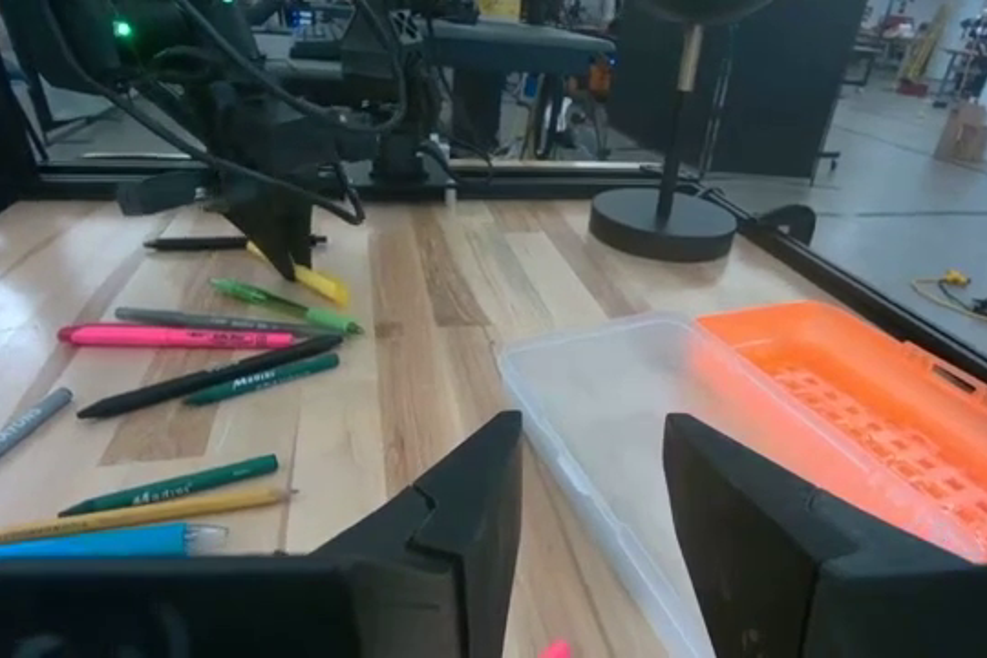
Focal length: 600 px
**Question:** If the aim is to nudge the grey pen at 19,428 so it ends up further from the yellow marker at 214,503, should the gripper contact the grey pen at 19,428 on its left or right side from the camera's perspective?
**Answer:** Right

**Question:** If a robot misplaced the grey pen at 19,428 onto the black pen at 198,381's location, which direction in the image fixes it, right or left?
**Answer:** Left

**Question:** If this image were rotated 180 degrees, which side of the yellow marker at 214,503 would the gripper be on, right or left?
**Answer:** Left

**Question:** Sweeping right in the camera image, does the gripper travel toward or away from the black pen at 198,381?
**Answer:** Away from

